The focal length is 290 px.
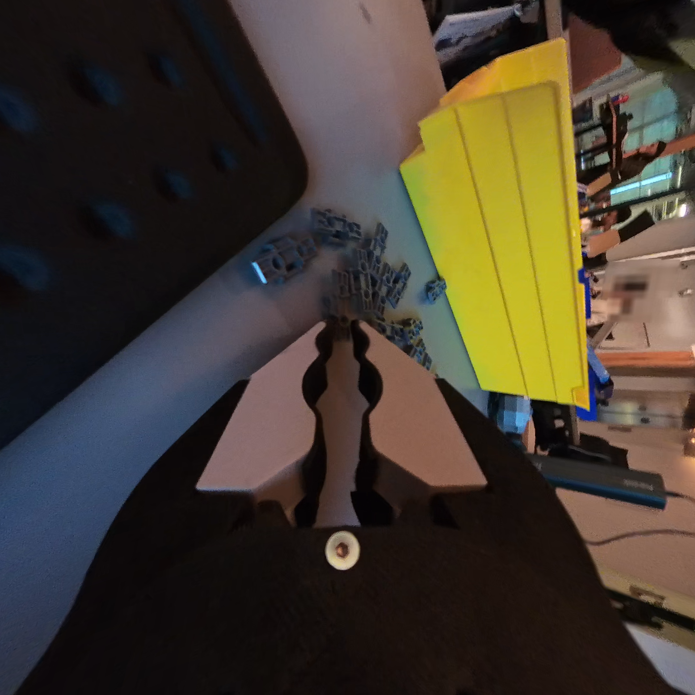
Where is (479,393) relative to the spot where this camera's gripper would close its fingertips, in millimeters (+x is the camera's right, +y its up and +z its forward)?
(163, -69, 204)

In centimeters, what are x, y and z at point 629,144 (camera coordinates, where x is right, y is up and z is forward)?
(468.0, 337.5, 484.2)

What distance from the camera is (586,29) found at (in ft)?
5.297

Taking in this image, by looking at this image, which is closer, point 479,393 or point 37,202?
point 37,202

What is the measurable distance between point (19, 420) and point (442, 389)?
0.103 m

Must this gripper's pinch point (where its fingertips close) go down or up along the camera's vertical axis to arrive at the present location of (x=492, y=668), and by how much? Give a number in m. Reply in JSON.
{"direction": "down", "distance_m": 0.056}

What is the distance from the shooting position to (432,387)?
0.092 metres

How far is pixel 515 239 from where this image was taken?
0.213 metres

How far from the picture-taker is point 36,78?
61mm

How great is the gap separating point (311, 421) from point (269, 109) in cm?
11.5

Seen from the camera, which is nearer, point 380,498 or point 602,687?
point 602,687

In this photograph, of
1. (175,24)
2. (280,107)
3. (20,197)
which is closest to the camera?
(20,197)

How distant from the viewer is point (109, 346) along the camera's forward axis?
0.074m

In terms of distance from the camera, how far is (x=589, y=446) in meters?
2.519

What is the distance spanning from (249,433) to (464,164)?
216 mm

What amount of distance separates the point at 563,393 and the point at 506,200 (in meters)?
0.203

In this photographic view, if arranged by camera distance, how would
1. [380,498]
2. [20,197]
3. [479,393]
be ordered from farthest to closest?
[479,393]
[380,498]
[20,197]

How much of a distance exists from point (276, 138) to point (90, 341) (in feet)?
0.310

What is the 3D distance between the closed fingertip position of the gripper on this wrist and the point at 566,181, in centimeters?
16.0

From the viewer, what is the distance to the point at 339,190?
169 millimetres

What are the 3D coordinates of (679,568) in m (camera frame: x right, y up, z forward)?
(4.716, -3.141, 4.145)

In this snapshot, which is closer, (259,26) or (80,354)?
(80,354)

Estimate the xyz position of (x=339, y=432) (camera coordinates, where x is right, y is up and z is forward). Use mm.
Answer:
(-4, -46, 159)

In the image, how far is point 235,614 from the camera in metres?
0.043

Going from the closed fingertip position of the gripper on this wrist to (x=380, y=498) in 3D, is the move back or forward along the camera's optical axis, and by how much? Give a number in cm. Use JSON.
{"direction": "forward", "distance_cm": 1.9}

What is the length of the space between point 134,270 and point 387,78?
249 mm

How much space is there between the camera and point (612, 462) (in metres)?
2.454
